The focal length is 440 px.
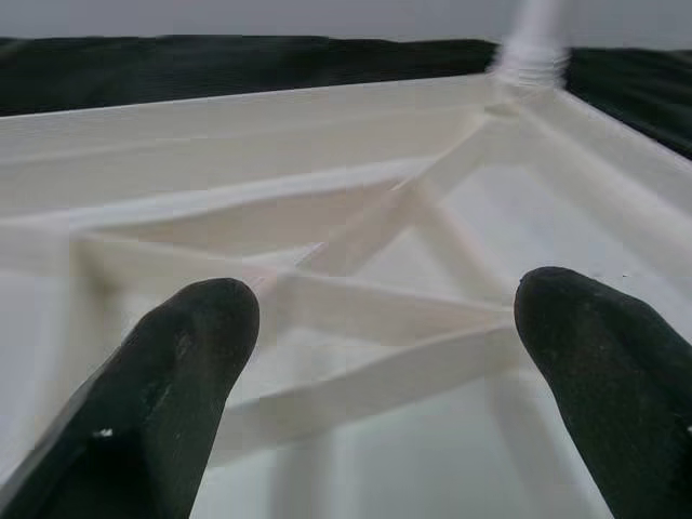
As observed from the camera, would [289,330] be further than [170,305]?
Yes

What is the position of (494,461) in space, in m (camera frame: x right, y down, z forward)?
(0.049, 0.067, 0.148)

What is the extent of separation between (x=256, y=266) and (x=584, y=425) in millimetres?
135

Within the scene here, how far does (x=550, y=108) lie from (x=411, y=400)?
0.247 meters

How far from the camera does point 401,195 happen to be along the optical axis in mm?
219

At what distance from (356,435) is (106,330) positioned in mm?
107

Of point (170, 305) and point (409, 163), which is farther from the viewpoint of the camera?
point (409, 163)

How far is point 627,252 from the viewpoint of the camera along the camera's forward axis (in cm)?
23.0

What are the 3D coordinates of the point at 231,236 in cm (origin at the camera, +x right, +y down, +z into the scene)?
(-5.4, -1.2, 19.6)

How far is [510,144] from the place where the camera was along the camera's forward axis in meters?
0.286

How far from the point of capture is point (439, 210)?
0.245 m

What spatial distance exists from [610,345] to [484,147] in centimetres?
23.6

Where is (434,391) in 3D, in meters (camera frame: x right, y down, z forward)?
(0.031, 0.049, 0.165)

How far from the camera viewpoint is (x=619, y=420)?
6.7 centimetres

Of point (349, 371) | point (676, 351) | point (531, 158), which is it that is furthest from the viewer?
point (531, 158)

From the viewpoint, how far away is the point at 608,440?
7.0 centimetres

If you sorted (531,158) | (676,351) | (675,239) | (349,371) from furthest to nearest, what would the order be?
(531,158) → (675,239) → (349,371) → (676,351)

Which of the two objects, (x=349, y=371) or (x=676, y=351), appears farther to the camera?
(x=349, y=371)

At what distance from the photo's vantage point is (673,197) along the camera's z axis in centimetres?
24.2

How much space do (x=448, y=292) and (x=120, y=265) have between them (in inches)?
5.55

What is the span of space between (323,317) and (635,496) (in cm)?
12.2

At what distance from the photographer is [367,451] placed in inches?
5.93

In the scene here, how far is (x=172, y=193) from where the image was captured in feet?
0.755
